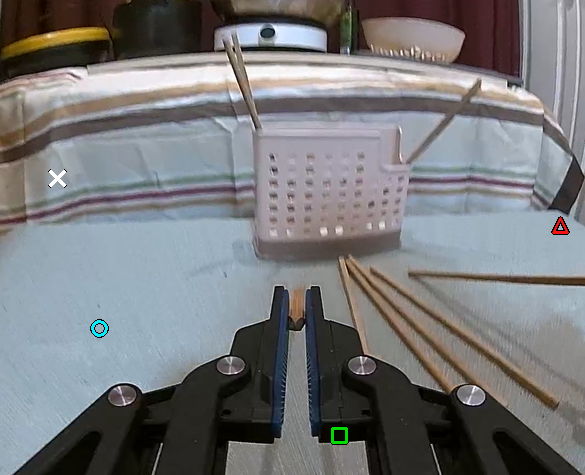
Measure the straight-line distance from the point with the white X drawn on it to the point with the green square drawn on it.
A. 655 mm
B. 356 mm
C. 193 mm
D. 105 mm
A
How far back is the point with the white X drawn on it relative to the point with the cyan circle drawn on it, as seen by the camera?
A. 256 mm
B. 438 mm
A
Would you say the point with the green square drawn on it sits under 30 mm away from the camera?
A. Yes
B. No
B
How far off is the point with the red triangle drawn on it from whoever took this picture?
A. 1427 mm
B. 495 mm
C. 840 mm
B
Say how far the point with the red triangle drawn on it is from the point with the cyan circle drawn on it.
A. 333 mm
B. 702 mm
B
